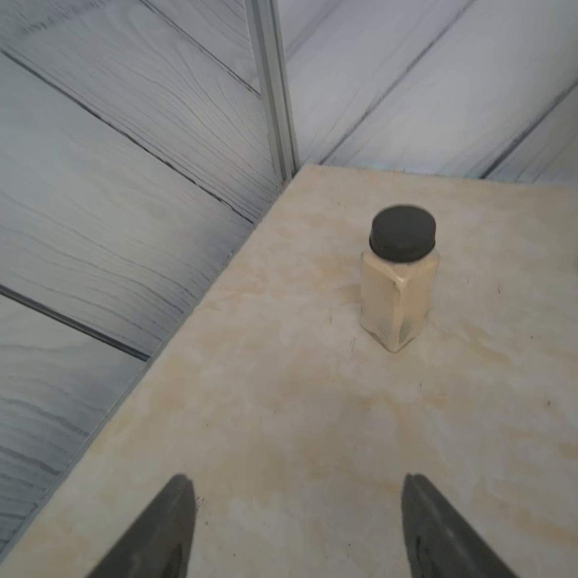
Query: What direction, left or right, puts the gripper in line with the black-capped jar at column 399, row 286?
Result: Right
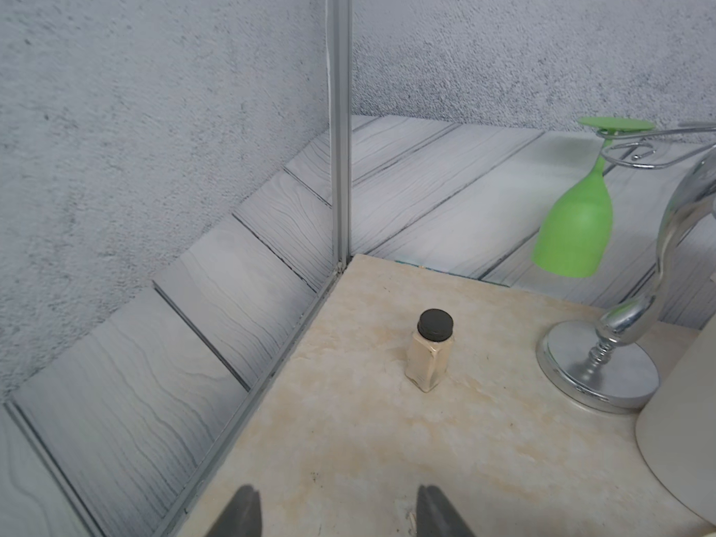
Query: What direction, left or right, puts the gripper in line with the black-capped spice jar at column 431, row 348?
Result: Right
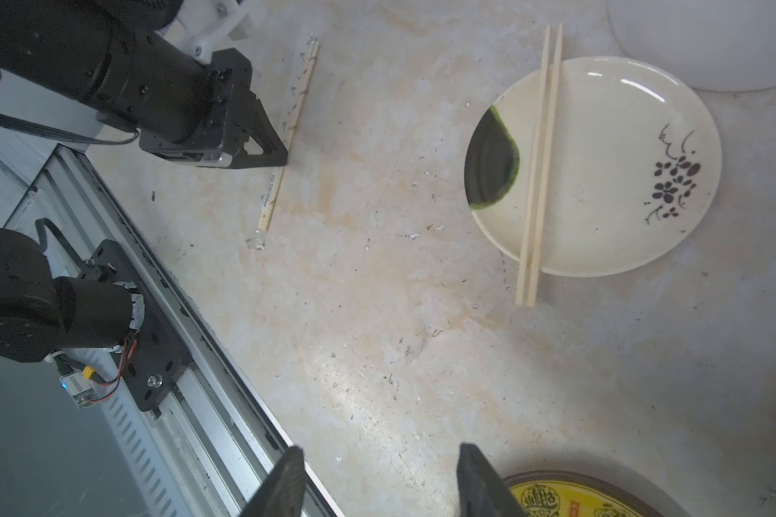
Query: What direction, left or right, puts the gripper in line with the cream plate at column 620, row 134?
Result: Right
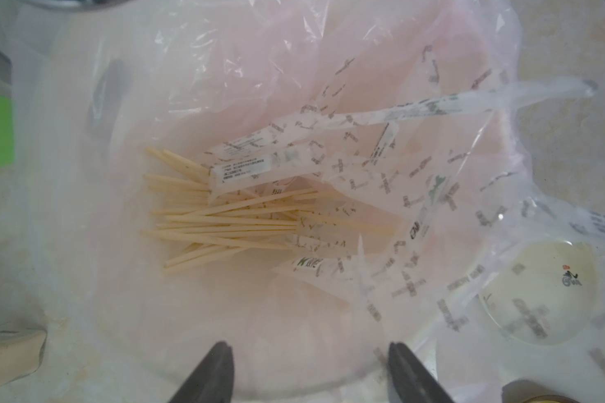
Query: What direction, left or right, puts the gripper in line with the bag at column 284, row 43?
Result: Left
